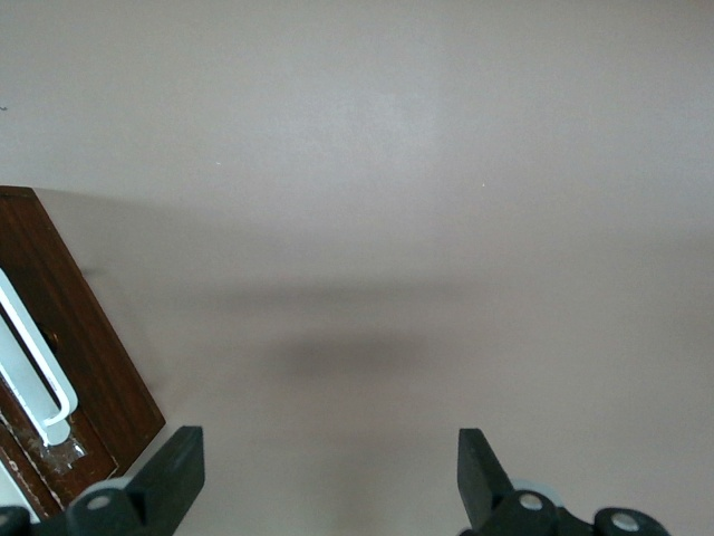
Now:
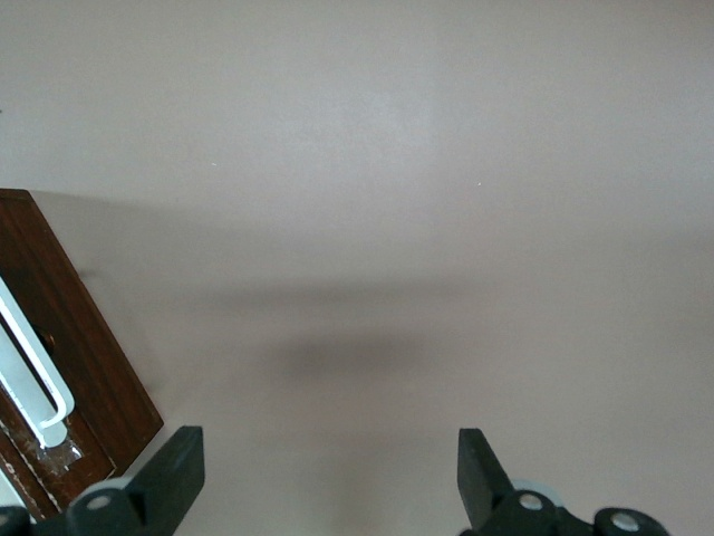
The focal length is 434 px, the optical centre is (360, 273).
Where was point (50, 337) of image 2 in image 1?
[54, 335]
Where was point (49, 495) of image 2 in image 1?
[52, 493]
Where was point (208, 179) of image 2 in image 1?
[212, 178]
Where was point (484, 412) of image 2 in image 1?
[485, 413]
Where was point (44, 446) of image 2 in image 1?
[47, 443]
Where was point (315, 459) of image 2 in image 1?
[316, 459]
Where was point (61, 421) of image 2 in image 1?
[65, 419]
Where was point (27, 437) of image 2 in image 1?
[30, 434]
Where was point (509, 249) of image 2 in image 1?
[512, 250]
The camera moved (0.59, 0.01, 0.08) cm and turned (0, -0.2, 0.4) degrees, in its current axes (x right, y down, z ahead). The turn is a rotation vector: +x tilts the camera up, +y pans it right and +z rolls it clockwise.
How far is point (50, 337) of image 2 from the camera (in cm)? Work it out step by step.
In image 1: (54, 335)
Lens distortion: small
With the camera's turn undone = (54, 335) rotated by (0, 0.2, -0.4) degrees = (57, 337)
Disparity in x = 57 - 50 = 7 px, too small to triangulate
Depth by eye ≈ 47.7 cm
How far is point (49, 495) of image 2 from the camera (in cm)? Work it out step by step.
In image 1: (52, 493)
Lens distortion: small
With the camera's turn undone = (52, 493) rotated by (0, 0.2, -0.4) degrees = (56, 495)
Disparity in x = 56 - 49 = 7 px, too small to triangulate
Depth by eye ≈ 40.7 cm
